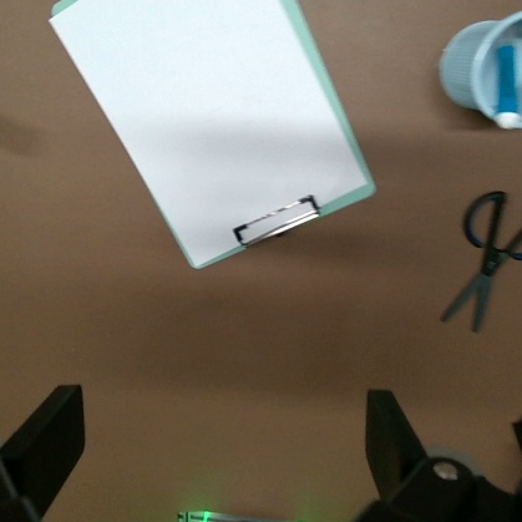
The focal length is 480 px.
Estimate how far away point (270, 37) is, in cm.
47.1
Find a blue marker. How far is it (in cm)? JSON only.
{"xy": [508, 116], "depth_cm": 36.9}
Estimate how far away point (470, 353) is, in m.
0.564
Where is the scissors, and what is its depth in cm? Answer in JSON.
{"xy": [495, 254], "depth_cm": 52.2}
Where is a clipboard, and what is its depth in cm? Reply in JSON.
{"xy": [189, 42], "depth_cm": 47.7}
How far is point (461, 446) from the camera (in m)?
0.605
